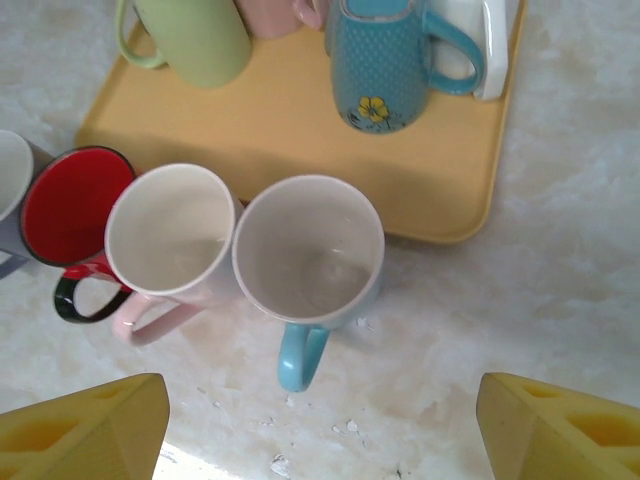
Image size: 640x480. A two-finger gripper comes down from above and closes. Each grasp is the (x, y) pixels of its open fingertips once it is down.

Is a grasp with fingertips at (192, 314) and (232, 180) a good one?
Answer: Yes

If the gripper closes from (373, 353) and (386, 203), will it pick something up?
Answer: No

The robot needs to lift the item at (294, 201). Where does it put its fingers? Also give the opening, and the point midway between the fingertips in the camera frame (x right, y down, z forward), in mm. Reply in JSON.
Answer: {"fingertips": [[196, 315], [235, 181]], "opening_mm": 90, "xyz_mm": [-65, 1, 249]}

